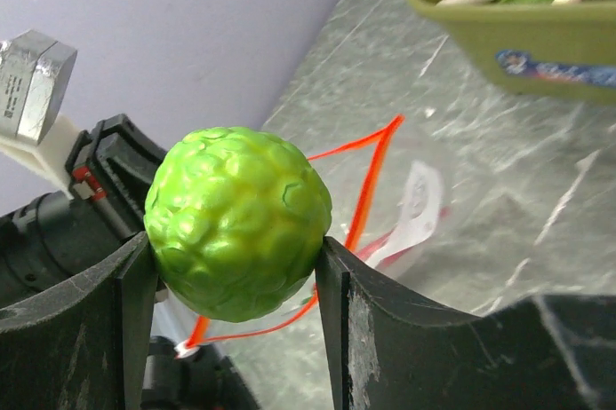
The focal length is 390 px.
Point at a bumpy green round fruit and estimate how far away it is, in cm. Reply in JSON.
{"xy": [239, 204], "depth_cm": 11.6}
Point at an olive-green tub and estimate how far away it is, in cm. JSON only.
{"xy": [546, 49], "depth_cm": 29.1}
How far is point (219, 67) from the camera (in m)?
0.696
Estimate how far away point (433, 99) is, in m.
0.489
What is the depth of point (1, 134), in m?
0.172
